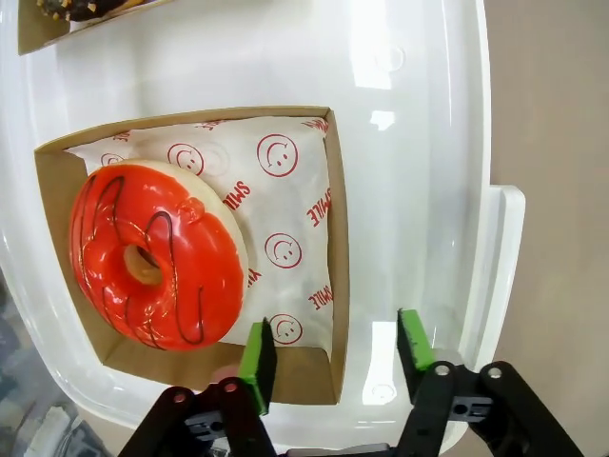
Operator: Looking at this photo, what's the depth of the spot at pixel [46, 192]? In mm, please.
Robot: around 135 mm
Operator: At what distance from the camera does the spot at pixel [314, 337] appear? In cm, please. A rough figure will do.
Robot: around 17 cm
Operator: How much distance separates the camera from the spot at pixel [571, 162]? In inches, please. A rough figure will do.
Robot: around 5 in
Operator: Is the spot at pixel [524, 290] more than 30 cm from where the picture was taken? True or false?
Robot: false
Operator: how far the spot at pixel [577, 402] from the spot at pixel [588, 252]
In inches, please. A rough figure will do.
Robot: around 5 in
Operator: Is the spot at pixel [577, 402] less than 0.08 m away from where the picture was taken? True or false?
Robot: false
